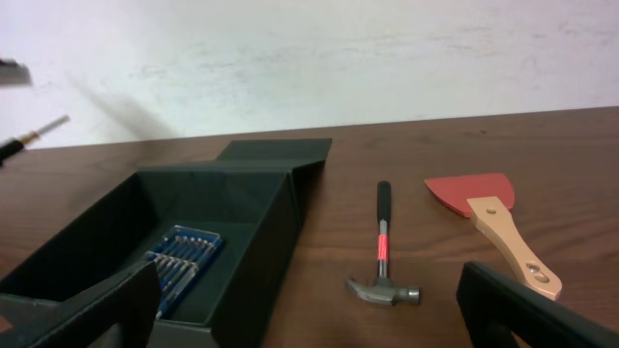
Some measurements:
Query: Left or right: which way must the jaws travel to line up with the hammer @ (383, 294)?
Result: Right.
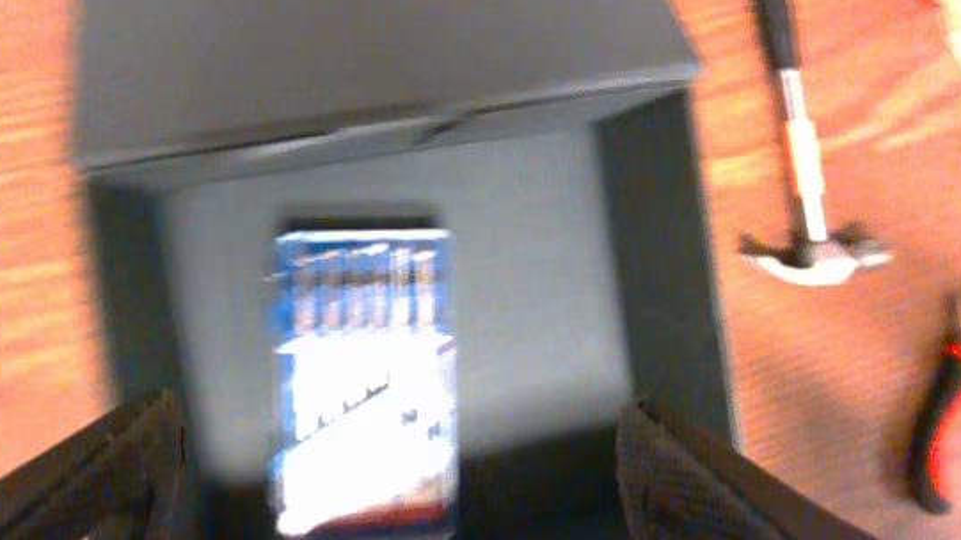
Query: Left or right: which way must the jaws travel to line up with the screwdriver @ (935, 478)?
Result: Right.
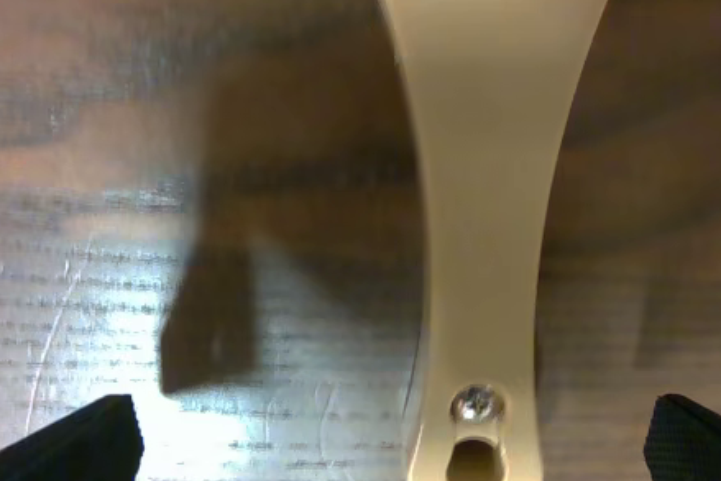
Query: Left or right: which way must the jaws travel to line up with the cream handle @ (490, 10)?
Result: Right.
